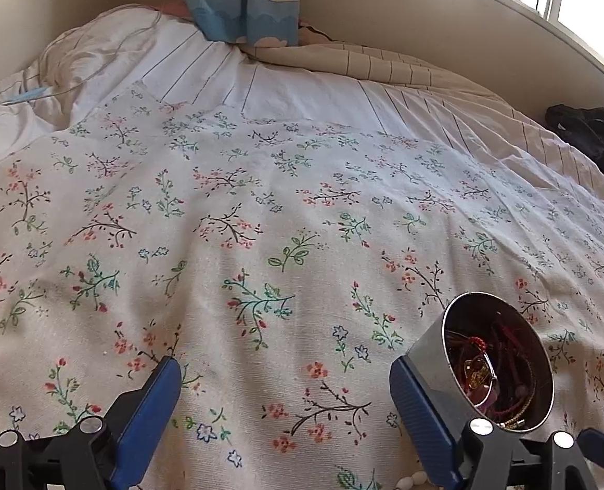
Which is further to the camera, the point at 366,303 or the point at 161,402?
the point at 366,303

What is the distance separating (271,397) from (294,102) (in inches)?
20.19

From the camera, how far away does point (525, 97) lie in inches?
33.38

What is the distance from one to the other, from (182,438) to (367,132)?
1.538ft

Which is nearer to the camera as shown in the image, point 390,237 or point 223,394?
point 223,394

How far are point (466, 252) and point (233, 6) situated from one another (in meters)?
0.787

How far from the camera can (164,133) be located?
1.321 ft

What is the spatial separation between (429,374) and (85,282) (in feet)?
0.719

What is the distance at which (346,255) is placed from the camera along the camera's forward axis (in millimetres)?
236

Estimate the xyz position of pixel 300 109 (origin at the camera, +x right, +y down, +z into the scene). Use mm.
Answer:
(1, -234, 518)

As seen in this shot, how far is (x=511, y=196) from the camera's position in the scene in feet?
1.271

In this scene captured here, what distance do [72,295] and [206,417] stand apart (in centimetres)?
12.2

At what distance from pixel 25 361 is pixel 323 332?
18.0cm

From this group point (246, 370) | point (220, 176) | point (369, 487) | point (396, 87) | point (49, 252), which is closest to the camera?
point (369, 487)

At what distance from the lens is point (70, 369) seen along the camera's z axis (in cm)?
14.1

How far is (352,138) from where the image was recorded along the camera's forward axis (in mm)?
436

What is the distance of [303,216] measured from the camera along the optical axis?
264mm

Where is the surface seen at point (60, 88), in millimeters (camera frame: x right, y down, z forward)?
(-395, -278, 376)

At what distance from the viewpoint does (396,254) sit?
254 mm

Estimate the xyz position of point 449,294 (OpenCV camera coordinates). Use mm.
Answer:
(122, 39, 242)

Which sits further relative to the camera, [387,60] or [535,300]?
[387,60]

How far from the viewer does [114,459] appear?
0.055 metres

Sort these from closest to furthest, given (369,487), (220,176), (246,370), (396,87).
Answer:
1. (369,487)
2. (246,370)
3. (220,176)
4. (396,87)
